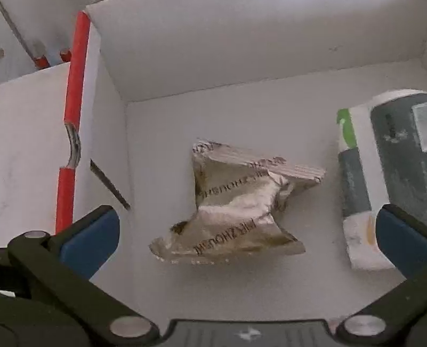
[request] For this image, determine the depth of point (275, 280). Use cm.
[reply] 24.7 cm
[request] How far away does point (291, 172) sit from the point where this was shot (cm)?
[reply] 24.7 cm
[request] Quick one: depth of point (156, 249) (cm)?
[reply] 24.0 cm
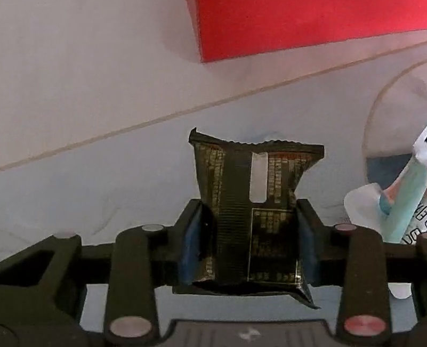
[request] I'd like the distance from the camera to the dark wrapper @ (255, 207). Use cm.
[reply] 12.6 cm
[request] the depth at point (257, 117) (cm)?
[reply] 26.6 cm
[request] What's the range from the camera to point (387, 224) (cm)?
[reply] 19.8 cm
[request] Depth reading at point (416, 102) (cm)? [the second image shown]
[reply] 26.3 cm
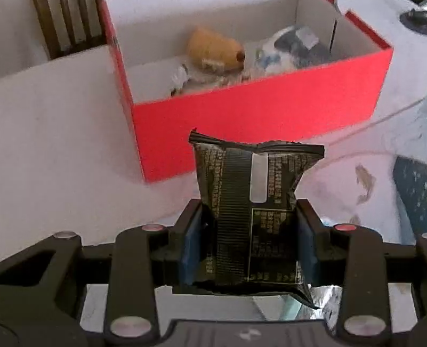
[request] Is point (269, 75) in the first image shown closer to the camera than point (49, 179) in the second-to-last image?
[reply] no
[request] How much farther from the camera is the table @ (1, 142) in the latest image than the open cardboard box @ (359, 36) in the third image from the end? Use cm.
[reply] 14.4 cm
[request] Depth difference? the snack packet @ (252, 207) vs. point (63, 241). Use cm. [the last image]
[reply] 3.4 cm
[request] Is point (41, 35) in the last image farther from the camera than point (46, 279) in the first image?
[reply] yes
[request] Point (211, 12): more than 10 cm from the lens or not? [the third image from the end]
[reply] yes
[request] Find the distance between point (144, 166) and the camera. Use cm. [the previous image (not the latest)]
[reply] 25.3 cm
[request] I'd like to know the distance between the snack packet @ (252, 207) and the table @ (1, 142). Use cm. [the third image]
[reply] 39.1 cm
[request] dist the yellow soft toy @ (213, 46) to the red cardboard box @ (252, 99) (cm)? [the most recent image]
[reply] 15.5 cm
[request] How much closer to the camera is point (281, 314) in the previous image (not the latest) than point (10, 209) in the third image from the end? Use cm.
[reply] 9.0 cm
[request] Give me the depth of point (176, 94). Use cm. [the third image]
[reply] 44.8 cm
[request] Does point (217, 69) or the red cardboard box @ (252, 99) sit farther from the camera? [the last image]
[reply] point (217, 69)
